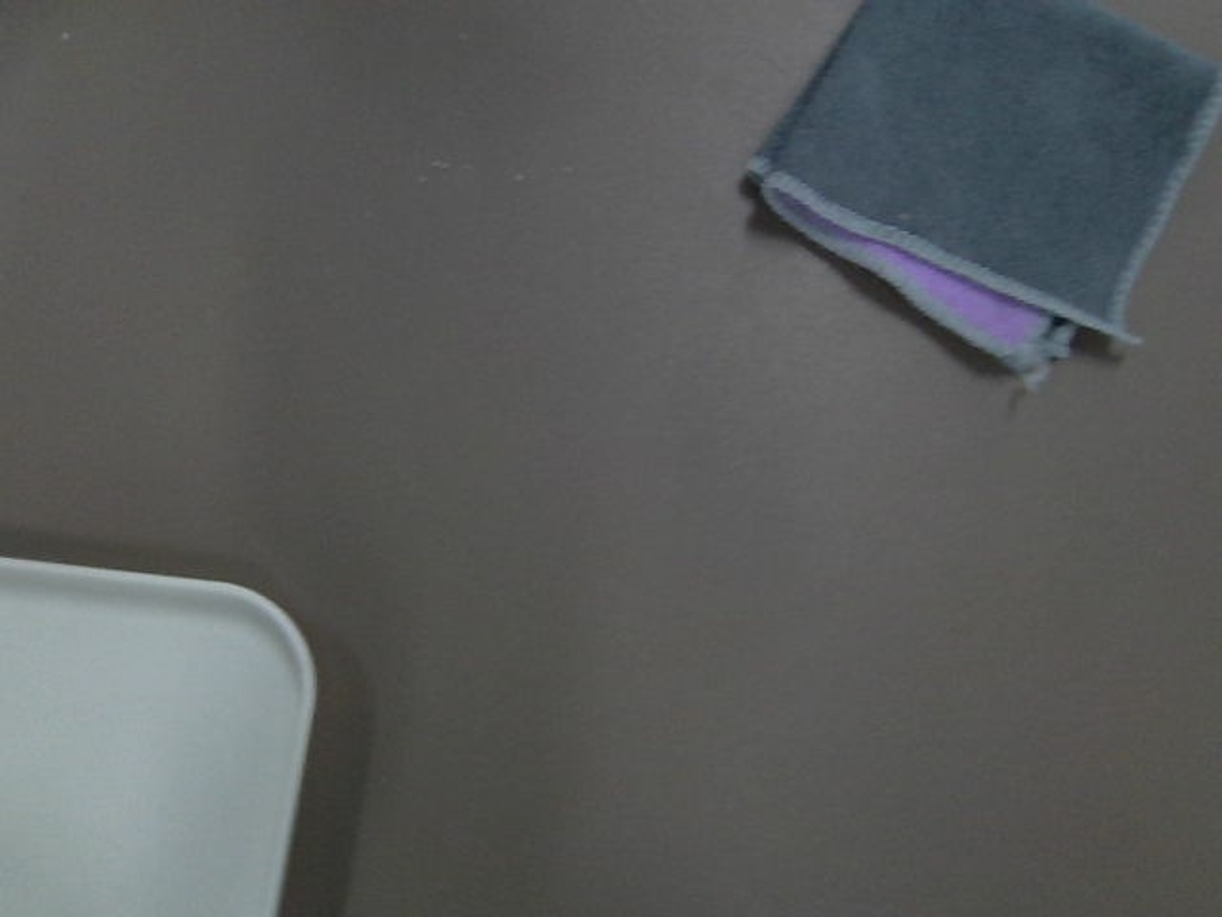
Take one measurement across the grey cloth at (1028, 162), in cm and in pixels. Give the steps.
Actual size ≈ 12.7 cm
Opposite edges: (839, 42), (1154, 242)
Size in the image = √((1154 - 839)² + (242 - 42)²) = 373 px
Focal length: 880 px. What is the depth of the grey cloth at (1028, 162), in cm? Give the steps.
Depth = focal length · actual size / size in the image = 880 · 12.7 / 373 = 30.0 cm
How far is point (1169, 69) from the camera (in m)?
0.30
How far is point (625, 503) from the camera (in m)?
0.29
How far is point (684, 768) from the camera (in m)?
0.28
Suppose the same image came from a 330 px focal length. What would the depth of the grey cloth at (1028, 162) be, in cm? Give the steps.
Depth = focal length · actual size / size in the image = 330 · 12.7 / 373 = 11.2 cm
